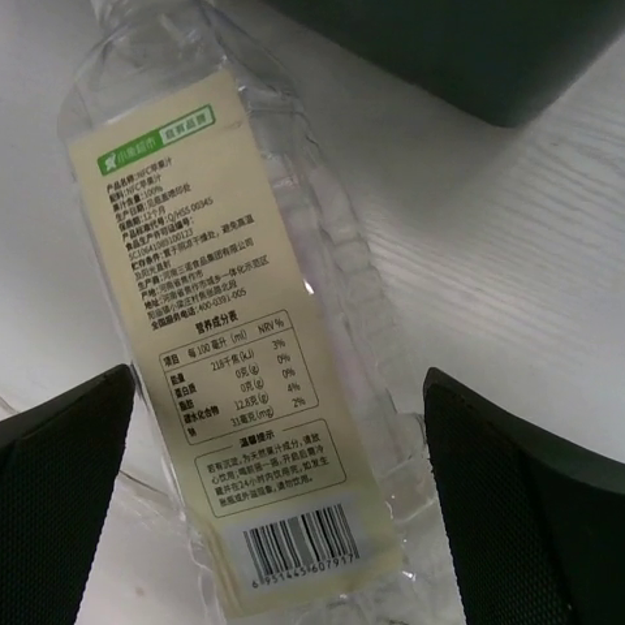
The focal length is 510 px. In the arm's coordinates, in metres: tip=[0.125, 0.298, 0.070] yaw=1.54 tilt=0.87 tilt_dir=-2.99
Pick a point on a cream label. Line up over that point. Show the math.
Cream label: at (214, 313)
Where the gripper would land: (277, 376)
Offset right in the image: about -0.012 m
Offset up in the image: about 0.019 m
Image right, in the arm's axes = (cos(yaw), sin(yaw)) = (cos(1.54), sin(1.54)) = (0.031, 1.000)
Image up, in the arm's axes = (-sin(yaw), cos(yaw)) = (-1.000, 0.031)
Move = offset right * image right + offset up * image up = -0.012 * (0.031, 1.000) + 0.019 * (-1.000, 0.031) = (-0.019, -0.011) m
Goal = tip + move = (0.125, 0.298) + (-0.019, -0.011) = (0.106, 0.287) m
Distance to move = sqrt((-0.019)^2 + (-0.011)^2) = 0.022 m
Lined up before the move (within 0.02 m)? 0.022 >= 0.02, so no
